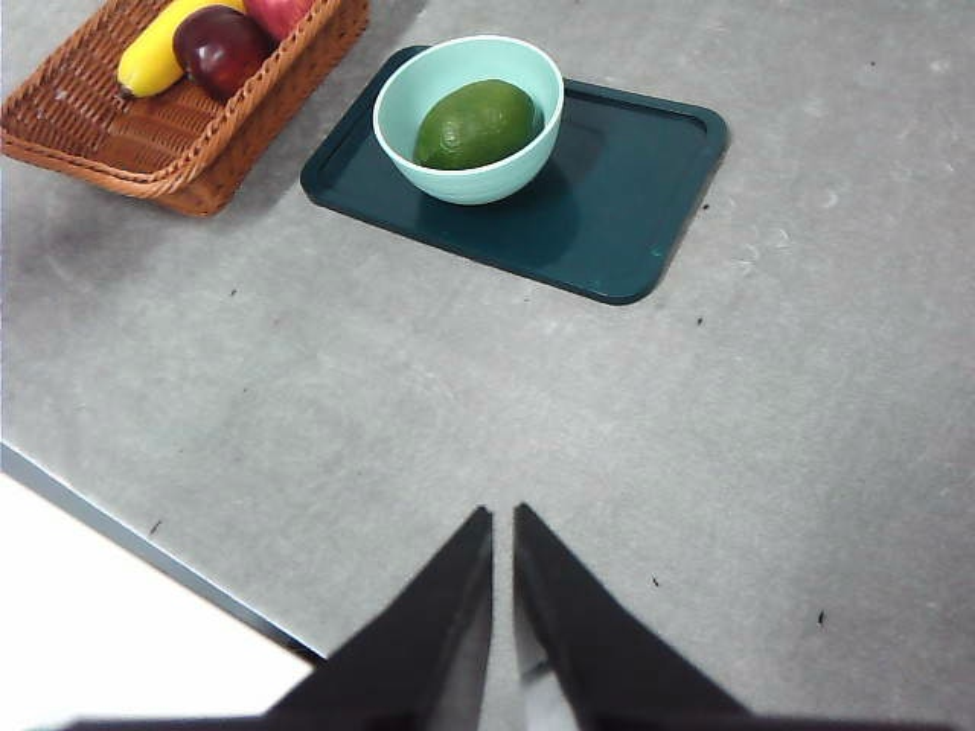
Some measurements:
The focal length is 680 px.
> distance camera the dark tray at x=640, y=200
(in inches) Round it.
Approximately 17in.
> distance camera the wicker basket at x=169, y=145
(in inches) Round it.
Approximately 21in.
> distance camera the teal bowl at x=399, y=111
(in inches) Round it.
Approximately 18in.
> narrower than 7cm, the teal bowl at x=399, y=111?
No.
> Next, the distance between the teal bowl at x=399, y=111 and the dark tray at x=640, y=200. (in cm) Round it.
Approximately 17cm.
